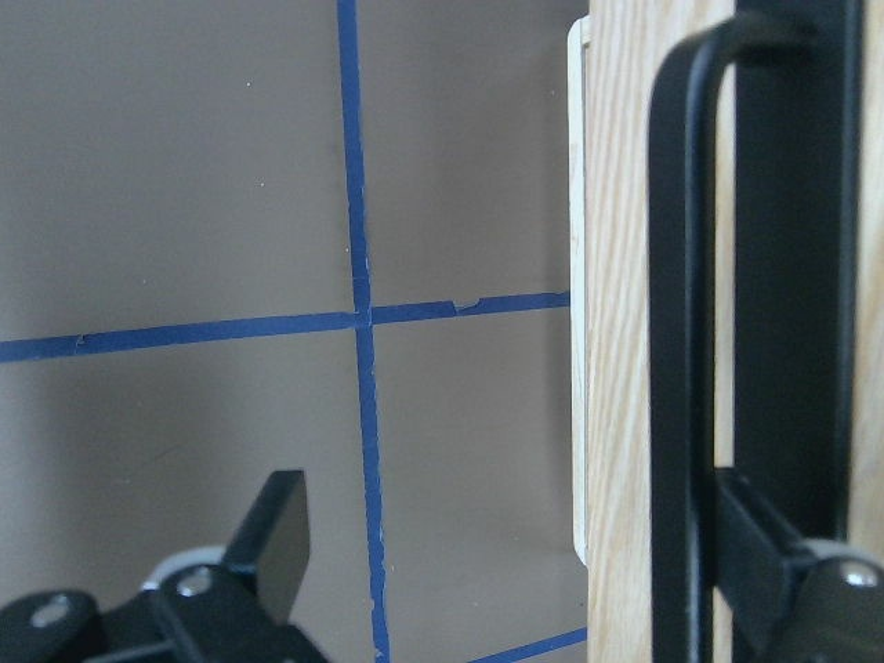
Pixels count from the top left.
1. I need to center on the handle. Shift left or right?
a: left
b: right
b
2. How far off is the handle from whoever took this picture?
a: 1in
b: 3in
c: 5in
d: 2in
c
